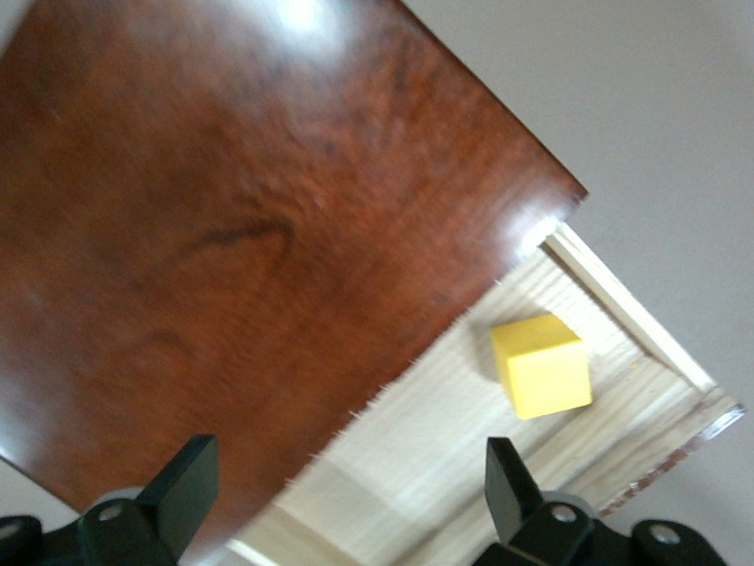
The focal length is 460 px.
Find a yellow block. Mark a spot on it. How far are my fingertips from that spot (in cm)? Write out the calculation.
Where the fingertips would meet: at (352, 460), depth ≈ 16.4 cm
Yellow block: at (543, 359), depth ≈ 29.3 cm
Ahead = object depth - fingertip depth = 29.3 - 16.4 = 12.9 cm
Right of the fingertips ≈ 11.5 cm
Down from the fingertips ≈ -1.7 cm
Distance = √(ahead² + right² + down²) = √(12.9² + 11.5² + (-1.7)²) = 17.4 cm
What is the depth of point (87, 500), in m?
0.280
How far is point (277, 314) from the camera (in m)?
0.245
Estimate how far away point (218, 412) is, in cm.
26.1
